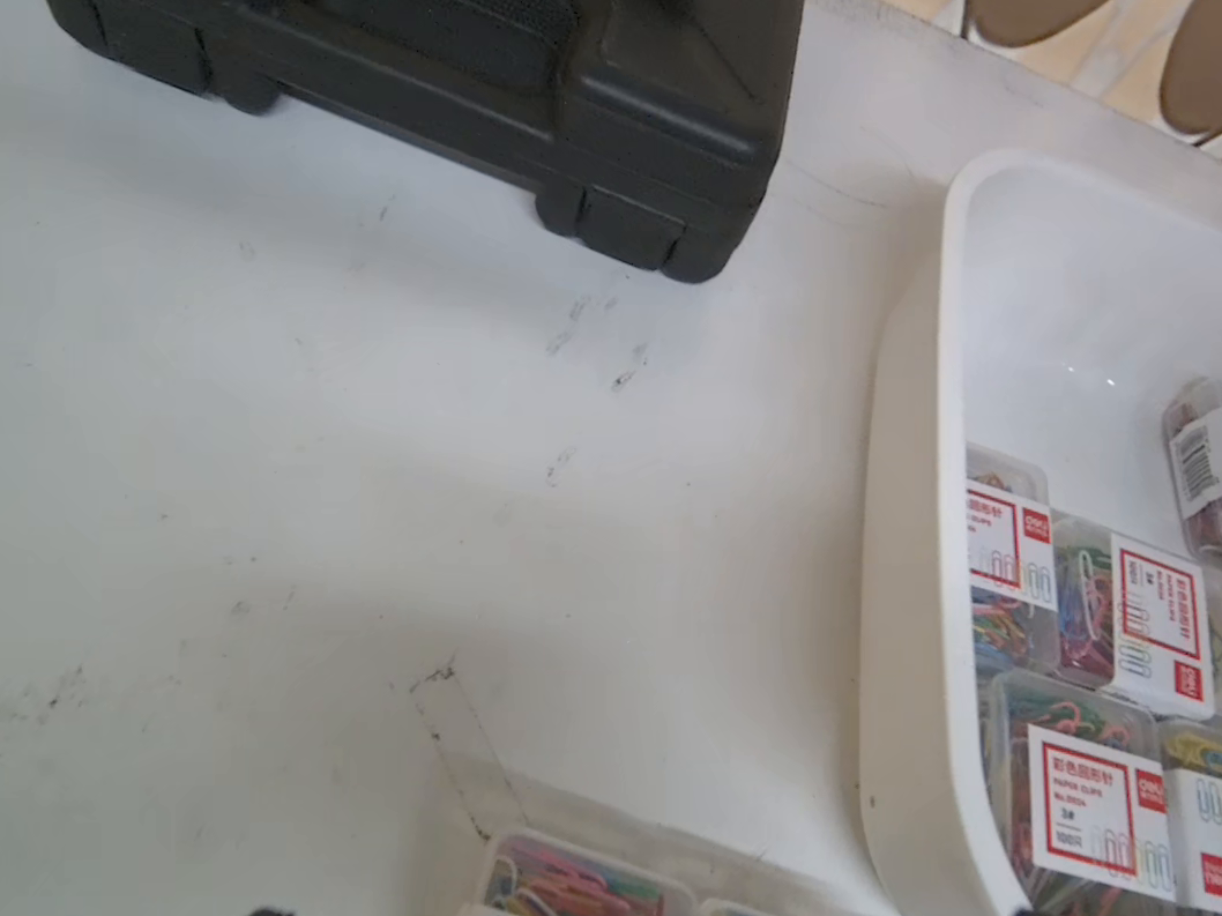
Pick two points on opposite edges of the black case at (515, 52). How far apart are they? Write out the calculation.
Real span ≈ 22.3 cm
Opposite edges: (97, 52), (795, 52)
Span in the image = 795 − 97 = 698 px
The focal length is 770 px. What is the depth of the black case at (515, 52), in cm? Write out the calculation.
Depth = focal length × real span ÷ span in the image = 770 × 22.3 ÷ 698 = 24.6 cm
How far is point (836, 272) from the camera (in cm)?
31.3
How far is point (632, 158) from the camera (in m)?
0.240
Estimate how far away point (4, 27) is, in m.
0.250
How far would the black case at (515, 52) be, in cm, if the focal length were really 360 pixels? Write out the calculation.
Depth = focal length × real span ÷ span in the image = 360 × 22.3 ÷ 698 = 11.5 cm
